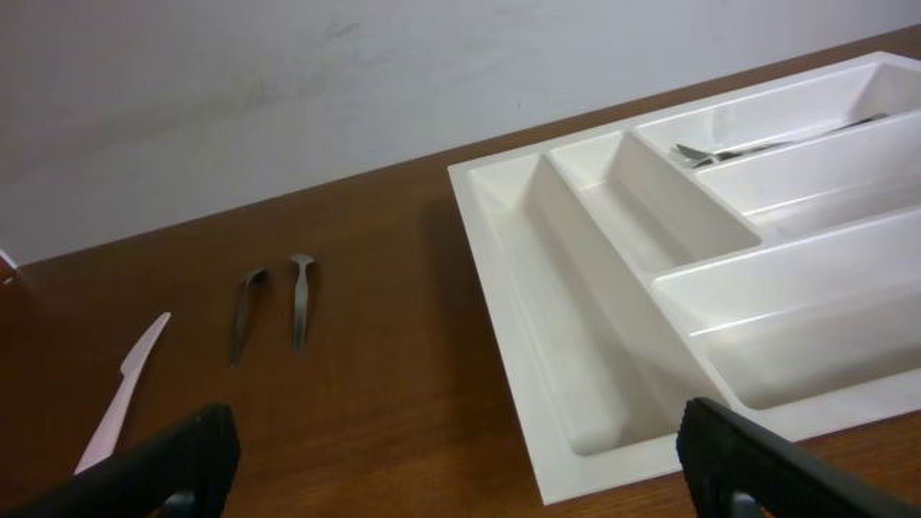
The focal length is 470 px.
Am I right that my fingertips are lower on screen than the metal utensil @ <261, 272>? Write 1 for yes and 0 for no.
1.
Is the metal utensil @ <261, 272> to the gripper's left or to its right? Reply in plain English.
Horizontally, the metal utensil @ <261, 272> is offset from the gripper to the left.
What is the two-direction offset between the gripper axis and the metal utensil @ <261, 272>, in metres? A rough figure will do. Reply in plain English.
To center the metal utensil @ <261, 272> on the tool axis, the gripper moves 0.20 metres to the left and 0.15 metres down.
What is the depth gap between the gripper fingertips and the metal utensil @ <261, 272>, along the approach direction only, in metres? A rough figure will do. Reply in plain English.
Along the tool axis, the metal utensil @ <261, 272> sits beyond the tool tip by 0.35 metres.
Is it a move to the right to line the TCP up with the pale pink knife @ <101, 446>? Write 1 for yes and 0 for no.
0
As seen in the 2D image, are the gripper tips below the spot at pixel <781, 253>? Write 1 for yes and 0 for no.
1.
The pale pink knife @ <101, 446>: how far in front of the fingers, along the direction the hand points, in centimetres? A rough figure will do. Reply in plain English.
Along where the gripper points, the separation between its tips and the pale pink knife @ <101, 446> is 17 centimetres.
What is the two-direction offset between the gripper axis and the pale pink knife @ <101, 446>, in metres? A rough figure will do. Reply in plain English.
The in-plane displacement from the gripper axis to the pale pink knife @ <101, 446> amounts to 0.26 metres to the left and 0.19 metres down.
